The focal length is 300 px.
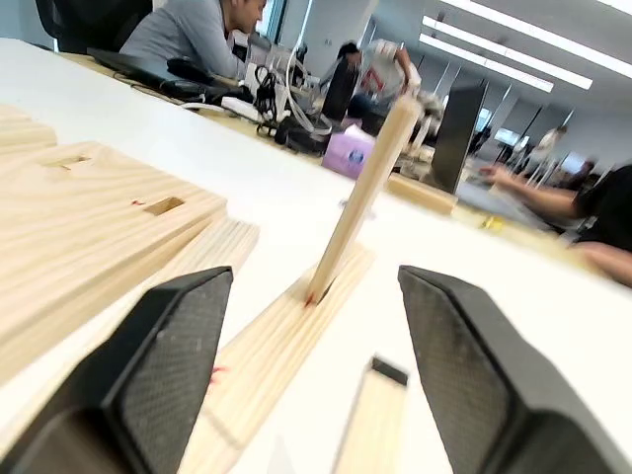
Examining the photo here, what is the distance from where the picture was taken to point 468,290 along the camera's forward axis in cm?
7.1

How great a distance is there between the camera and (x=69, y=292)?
139mm

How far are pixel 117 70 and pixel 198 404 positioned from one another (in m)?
0.812

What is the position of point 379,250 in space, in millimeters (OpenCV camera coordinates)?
(71, -5, 331)

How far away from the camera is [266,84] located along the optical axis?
67.6 centimetres

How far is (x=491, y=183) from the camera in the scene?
41.30 inches

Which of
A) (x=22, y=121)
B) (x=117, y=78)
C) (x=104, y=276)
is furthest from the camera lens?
(x=117, y=78)

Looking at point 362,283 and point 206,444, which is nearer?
point 206,444

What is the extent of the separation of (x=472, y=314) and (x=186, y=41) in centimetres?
145.4

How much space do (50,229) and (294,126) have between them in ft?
1.812

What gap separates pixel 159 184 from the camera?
245 mm

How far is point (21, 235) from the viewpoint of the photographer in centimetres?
15.5

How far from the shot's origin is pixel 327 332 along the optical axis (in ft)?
0.664

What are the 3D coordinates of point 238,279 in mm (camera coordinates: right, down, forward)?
(-57, 19, 221)

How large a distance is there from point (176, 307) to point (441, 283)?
0.205 feet

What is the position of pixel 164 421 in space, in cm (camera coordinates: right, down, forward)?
(-3.2, 3.5, 6.3)

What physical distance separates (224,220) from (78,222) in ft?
0.314

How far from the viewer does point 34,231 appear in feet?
0.525

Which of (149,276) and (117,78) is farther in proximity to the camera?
(117,78)

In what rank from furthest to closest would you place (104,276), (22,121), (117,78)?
(117,78) → (22,121) → (104,276)

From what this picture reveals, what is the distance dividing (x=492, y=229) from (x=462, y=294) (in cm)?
60.2

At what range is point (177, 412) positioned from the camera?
0.223 feet

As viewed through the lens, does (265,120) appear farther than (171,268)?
Yes
